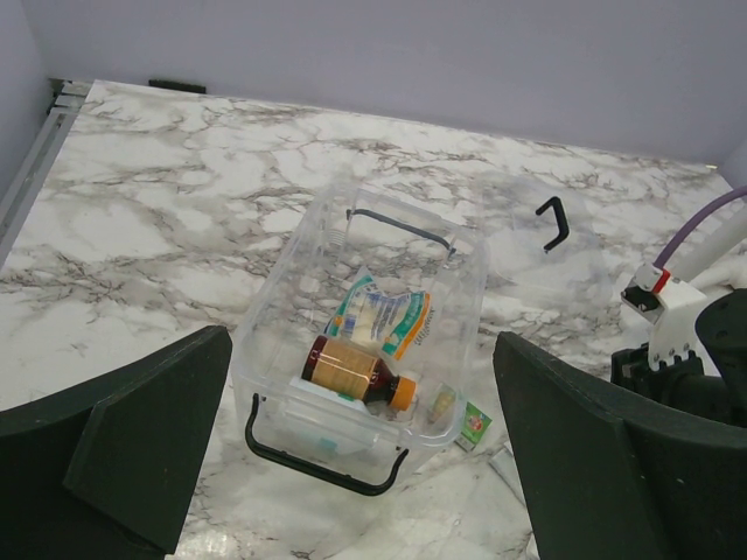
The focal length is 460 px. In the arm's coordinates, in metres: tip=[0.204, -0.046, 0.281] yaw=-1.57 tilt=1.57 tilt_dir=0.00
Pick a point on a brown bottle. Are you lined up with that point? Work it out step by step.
Brown bottle: pixel (339, 366)
Where the gripper would land if it went straight down: (289, 528)
Offset right in the picture ≈ 0.025 m
Offset up in the picture ≈ 0.120 m
Picture right, in the arm's axes = (cos(yaw), sin(yaw)) = (cos(-1.57), sin(-1.57)) = (0.001, -1.000)
Picture up, in the arm's axes = (-sin(yaw), cos(yaw)) = (1.000, 0.001)
Move = offset right × picture right + offset up × picture up = 0.025 × (0.001, -1.000) + 0.120 × (1.000, 0.001) = (0.120, -0.025) m
New position = tip + move = (0.204, -0.046) + (0.120, -0.025) = (0.324, -0.071) m
Distance to move = √(0.120² + (-0.025)²) = 0.123 m
Lined up (within 0.02 m)? 0.123 ≥ 0.02, so no
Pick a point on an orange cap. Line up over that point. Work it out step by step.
Orange cap: pixel (405, 387)
Where the gripper would land if it went straight down: (289, 528)
Offset right in the picture ≈ 0.086 m
Offset up in the picture ≈ 0.110 m
Picture right, in the arm's axes = (cos(yaw), sin(yaw)) = (cos(-1.57), sin(-1.57)) = (0.001, -1.000)
Picture up, in the arm's axes = (-sin(yaw), cos(yaw)) = (1.000, 0.001)
Move = offset right × picture right + offset up × picture up = 0.086 × (0.001, -1.000) + 0.110 × (1.000, 0.001) = (0.110, -0.086) m
New position = tip + move = (0.204, -0.046) + (0.110, -0.086) = (0.314, -0.132) m
Distance to move = √(0.110² + (-0.086)²) = 0.140 m
Lined up before moving (within 0.02 m)? 0.140 ≥ 0.02, so no
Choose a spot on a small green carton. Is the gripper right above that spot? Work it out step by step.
Small green carton: pixel (475, 425)
Where the gripper would land if it went straight down: (289, 528)
Offset right in the picture ≈ 0.156 m
Offset up in the picture ≈ 0.089 m
Picture right, in the arm's axes = (cos(yaw), sin(yaw)) = (cos(-1.57), sin(-1.57)) = (0.001, -1.000)
Picture up, in the arm's axes = (-sin(yaw), cos(yaw)) = (1.000, 0.001)
Move = offset right × picture right + offset up × picture up = 0.156 × (0.001, -1.000) + 0.089 × (1.000, 0.001) = (0.089, -0.156) m
New position = tip + move = (0.204, -0.046) + (0.089, -0.156) = (0.293, -0.202) m
Distance to move = √(0.089² + (-0.156)²) = 0.180 m
Lined up (within 0.02 m)? 0.180 ≥ 0.02, so no
